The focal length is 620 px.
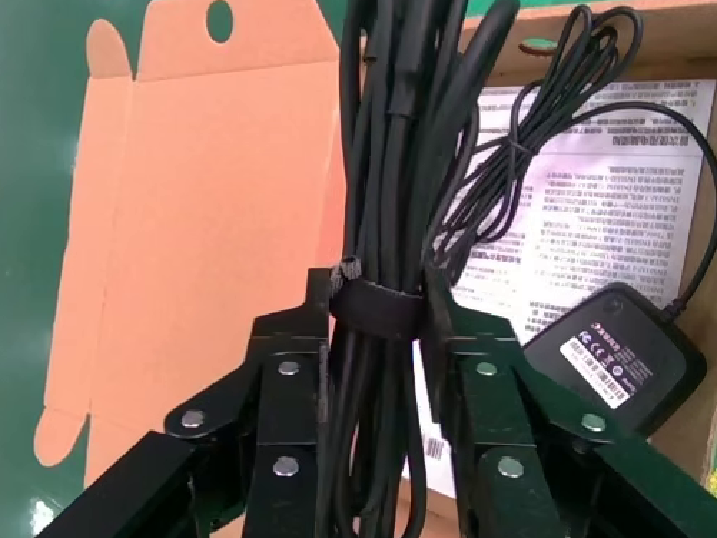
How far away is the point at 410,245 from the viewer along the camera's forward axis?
0.496ft

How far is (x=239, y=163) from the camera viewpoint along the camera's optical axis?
0.337 metres

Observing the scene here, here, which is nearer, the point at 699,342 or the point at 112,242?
the point at 699,342

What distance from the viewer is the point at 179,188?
1.212 ft

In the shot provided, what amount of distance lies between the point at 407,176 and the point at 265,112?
0.197 meters

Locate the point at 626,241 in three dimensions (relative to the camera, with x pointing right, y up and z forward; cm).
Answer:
(11.0, 1.1, 25.8)

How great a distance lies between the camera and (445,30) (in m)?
0.144

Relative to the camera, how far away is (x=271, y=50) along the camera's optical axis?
32.6 cm

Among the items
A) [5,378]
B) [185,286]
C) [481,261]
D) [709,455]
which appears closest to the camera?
[709,455]

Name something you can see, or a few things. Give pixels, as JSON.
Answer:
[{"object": "data cable", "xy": [392, 213]}]

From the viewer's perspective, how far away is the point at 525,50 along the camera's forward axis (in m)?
0.268

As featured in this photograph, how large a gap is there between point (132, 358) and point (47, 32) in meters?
0.314

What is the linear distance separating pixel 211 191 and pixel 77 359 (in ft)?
0.576

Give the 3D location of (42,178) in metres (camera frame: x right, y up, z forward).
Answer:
(-0.260, 0.075, 0.503)

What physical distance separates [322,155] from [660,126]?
0.482 ft

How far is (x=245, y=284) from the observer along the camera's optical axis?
33.0cm

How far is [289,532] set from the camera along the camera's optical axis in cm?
8.1
